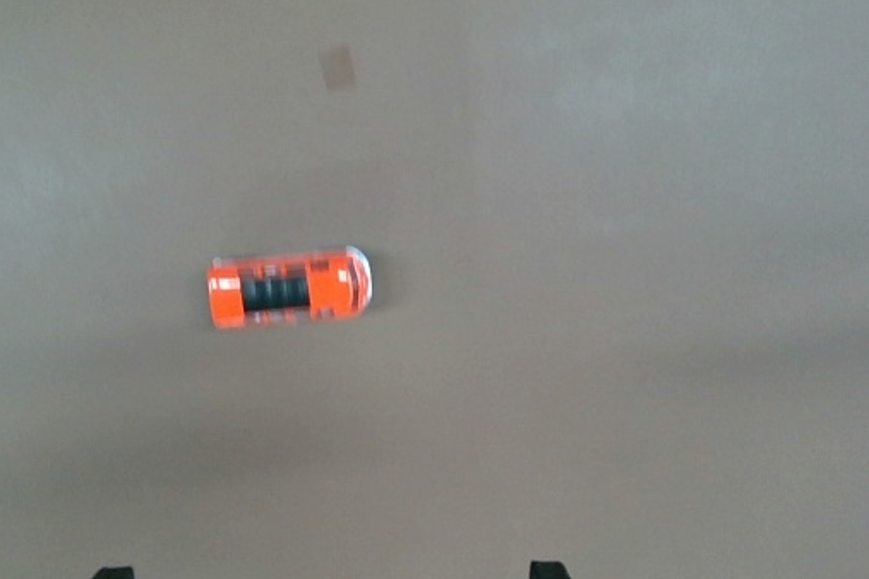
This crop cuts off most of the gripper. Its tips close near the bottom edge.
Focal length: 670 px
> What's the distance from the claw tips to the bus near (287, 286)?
Approximately 350 mm.
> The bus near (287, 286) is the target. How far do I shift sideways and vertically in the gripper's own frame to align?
Left: 59 mm; up: 62 mm.
